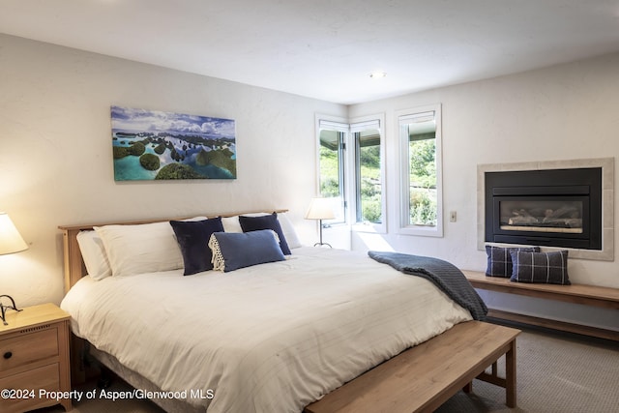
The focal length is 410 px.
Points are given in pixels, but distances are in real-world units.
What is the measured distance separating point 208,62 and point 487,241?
10.7 ft

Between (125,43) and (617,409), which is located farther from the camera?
(125,43)

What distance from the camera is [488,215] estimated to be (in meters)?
4.31

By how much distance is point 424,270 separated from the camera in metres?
2.79

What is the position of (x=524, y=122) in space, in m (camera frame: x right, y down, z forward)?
(2.09, -0.82, 4.03)

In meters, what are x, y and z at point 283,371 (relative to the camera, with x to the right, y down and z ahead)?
(-0.11, 0.69, 1.73)

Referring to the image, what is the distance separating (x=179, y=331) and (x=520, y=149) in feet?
11.8

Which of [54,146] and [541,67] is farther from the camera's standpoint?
[541,67]

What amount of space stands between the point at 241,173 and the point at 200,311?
2.38 m

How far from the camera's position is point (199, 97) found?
392 cm

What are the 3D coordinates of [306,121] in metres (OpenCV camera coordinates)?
(-0.04, -1.02, 4.96)

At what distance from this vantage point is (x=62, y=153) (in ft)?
10.2

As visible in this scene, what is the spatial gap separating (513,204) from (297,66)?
2527mm

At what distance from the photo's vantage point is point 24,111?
9.59ft

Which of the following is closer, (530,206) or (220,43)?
(220,43)

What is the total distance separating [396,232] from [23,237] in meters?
3.75

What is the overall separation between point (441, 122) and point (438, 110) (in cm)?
13

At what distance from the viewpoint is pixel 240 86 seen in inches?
167

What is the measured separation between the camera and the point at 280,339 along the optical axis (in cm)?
180

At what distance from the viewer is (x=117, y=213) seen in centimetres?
338

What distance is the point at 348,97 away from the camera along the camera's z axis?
5004mm

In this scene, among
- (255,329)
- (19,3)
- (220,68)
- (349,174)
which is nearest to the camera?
(255,329)

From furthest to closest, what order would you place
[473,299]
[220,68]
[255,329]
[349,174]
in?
[349,174] > [220,68] > [473,299] > [255,329]
